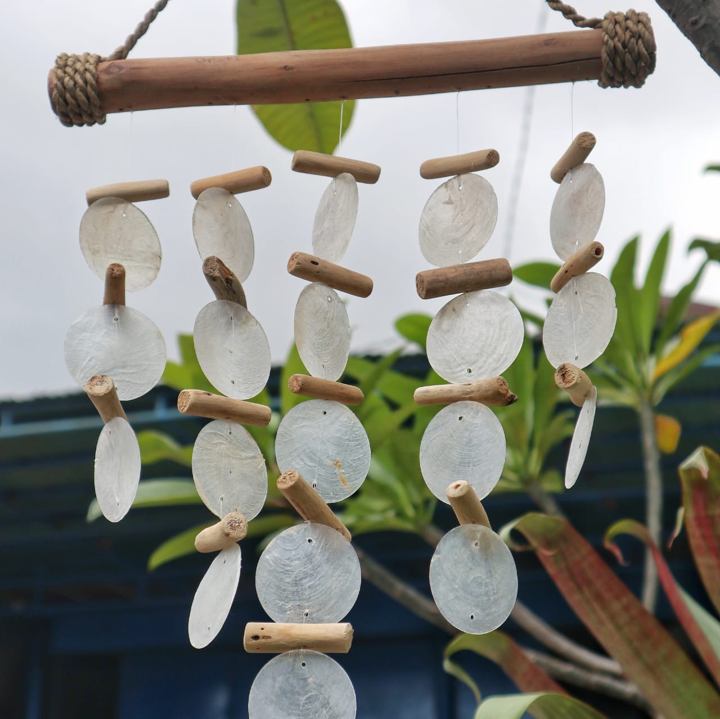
> What depth would a depth sensor at the camera report for the cylindrical driftwood piece @ column 297, row 637?
a: 27.8 cm b: 56.5 cm
b
> Next, the distance between the white shell disc @ column 473, row 579 and the cylindrical driftwood piece @ column 297, row 637.
a: 8.6 cm b: 14.6 cm
a
> Measure longest side of the cylindrical driftwood piece @ column 297, row 637.
a: 5.1 cm b: 9.9 cm
a
